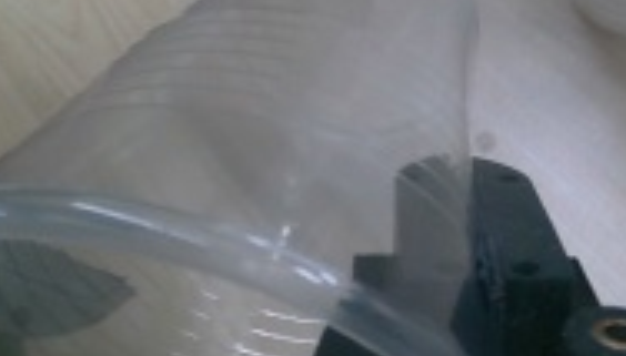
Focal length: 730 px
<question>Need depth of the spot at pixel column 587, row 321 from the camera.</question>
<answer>approximately 0.072 metres</answer>
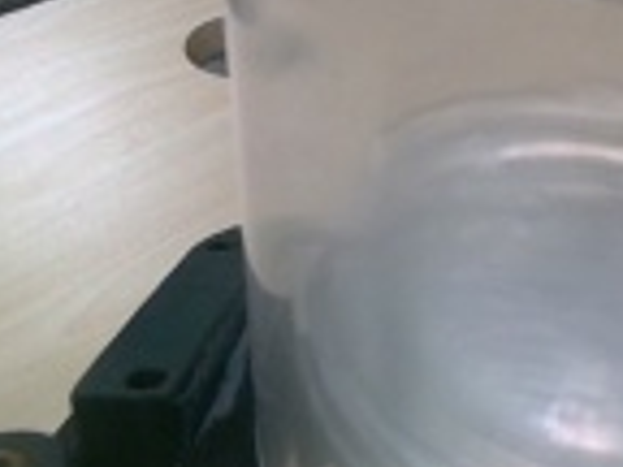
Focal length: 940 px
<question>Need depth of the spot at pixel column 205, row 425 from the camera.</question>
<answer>approximately 0.075 metres</answer>
